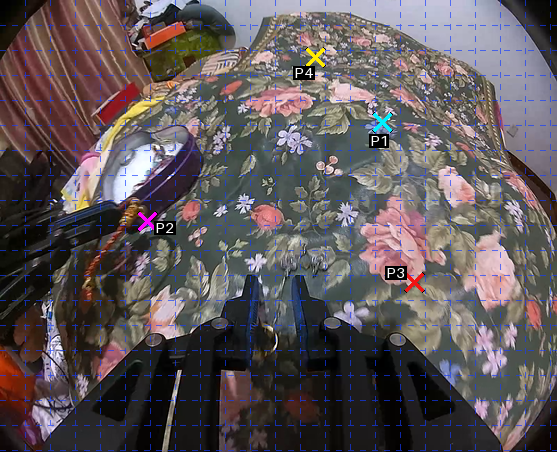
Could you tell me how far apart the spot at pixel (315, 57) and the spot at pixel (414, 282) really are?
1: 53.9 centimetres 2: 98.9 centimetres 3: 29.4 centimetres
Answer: 1
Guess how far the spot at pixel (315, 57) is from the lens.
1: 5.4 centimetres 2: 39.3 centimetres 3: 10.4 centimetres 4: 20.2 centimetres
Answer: 2
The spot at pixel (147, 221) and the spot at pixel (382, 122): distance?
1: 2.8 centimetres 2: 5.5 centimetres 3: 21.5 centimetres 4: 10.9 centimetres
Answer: 3
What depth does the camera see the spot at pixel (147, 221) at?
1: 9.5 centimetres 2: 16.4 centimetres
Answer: 2
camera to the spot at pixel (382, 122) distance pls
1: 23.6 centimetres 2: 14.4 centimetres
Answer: 2
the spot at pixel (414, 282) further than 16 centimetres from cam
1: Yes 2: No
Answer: 2
